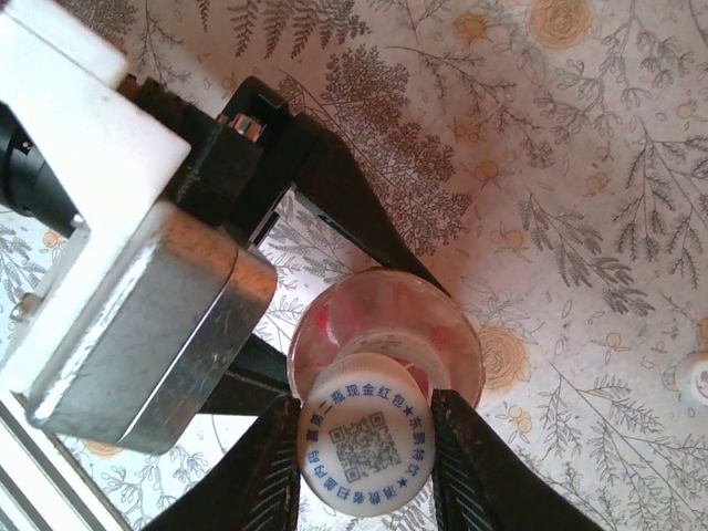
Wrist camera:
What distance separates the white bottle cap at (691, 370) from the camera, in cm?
25.5 centimetres
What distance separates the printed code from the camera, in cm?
8.5 centimetres
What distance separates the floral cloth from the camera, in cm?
27.2 centimetres
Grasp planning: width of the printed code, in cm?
1.1 centimetres
